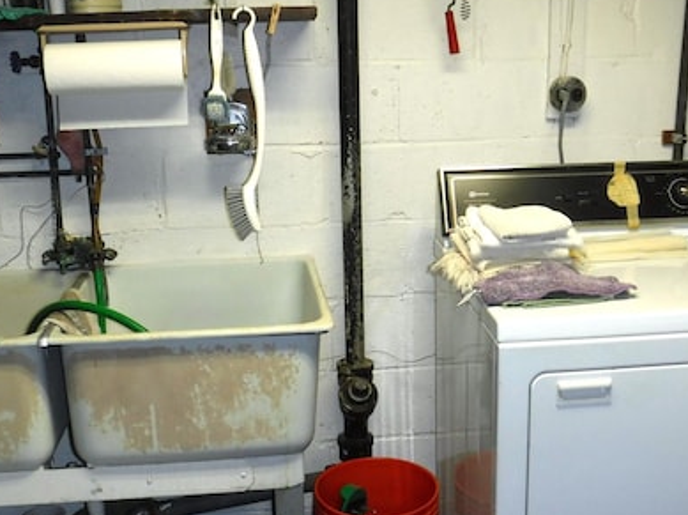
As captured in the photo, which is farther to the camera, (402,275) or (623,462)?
(402,275)

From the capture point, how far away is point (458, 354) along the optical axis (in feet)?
6.31

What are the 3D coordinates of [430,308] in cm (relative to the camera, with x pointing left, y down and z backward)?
(-23, 14, -226)

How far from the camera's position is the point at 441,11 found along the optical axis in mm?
2092

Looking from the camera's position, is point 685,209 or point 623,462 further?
point 685,209

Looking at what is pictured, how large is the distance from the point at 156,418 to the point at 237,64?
890 mm

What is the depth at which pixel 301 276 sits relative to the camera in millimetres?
2145

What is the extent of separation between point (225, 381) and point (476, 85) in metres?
1.00

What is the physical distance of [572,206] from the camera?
205 cm

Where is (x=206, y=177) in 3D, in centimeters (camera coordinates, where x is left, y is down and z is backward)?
(34, -20, -213)

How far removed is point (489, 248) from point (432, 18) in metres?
0.65

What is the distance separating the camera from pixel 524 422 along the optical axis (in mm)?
1560

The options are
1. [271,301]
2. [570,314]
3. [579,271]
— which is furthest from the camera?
[271,301]

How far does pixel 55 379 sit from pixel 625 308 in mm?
1108

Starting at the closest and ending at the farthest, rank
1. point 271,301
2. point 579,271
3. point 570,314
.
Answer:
point 570,314
point 579,271
point 271,301

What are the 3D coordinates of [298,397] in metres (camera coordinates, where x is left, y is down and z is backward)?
(0.09, 0.28, -1.68)

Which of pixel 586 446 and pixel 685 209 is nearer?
pixel 586 446

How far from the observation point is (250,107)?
2029 millimetres

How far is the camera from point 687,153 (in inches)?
87.9

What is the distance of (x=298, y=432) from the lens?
1.71 m

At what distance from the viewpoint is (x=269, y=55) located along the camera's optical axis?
2.07 metres

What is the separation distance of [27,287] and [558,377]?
1322 millimetres

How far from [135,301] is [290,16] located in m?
0.81
